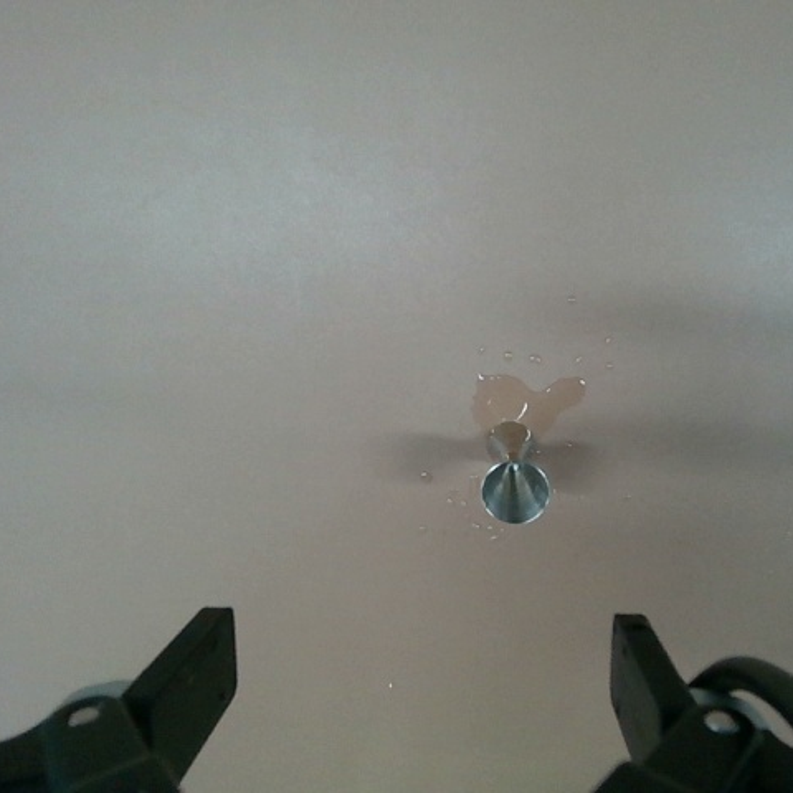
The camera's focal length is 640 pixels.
The gap from the gripper tips to the shiny metal jigger near 514,481 is around 11.6 in.
